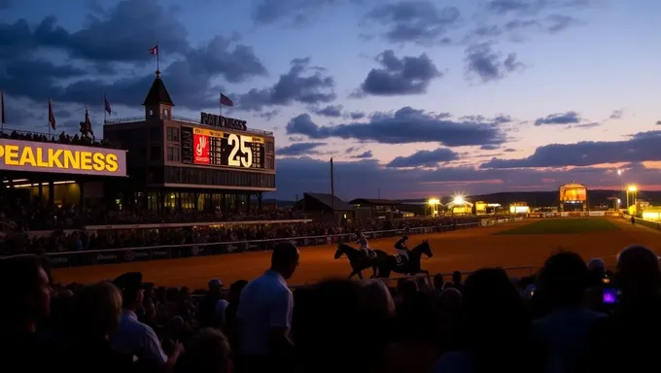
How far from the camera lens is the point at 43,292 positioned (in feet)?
11.0

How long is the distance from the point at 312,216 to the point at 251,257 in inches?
1425

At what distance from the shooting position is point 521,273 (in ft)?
68.5

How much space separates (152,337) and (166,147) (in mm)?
55634

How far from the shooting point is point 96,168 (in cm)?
4456

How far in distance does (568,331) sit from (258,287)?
2.05 meters

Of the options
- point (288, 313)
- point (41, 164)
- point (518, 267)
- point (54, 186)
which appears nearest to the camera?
point (288, 313)

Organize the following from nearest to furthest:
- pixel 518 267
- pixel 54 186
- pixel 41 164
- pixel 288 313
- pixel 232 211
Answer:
1. pixel 288 313
2. pixel 518 267
3. pixel 41 164
4. pixel 54 186
5. pixel 232 211

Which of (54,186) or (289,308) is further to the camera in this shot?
(54,186)

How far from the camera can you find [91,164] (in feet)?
145

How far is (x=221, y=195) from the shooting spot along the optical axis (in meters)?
69.2

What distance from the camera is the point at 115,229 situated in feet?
136

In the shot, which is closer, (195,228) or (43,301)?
(43,301)

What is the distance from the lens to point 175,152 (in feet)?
194

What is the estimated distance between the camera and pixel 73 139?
43438 millimetres

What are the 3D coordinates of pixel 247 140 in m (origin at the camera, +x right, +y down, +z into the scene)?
(-8.65, -4.81, 67.25)

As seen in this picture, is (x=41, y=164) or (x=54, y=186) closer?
(x=41, y=164)

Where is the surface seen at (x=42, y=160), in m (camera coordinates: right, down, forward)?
(-18.02, -1.61, 40.41)

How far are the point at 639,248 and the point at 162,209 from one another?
5546 centimetres

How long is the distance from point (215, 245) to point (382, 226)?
22.0 meters

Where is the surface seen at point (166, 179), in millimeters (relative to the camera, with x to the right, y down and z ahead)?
(-14695, -654, 57969)

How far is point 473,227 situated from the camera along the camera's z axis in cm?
7325

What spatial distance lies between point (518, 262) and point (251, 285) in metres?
23.4
